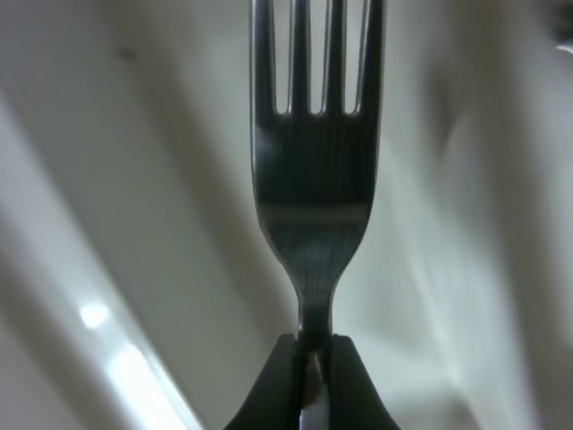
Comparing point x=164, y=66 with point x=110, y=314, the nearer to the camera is point x=164, y=66.
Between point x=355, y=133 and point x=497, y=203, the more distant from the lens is point x=497, y=203.
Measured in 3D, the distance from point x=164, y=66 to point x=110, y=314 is 0.11 m.
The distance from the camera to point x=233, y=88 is 0.14 m.
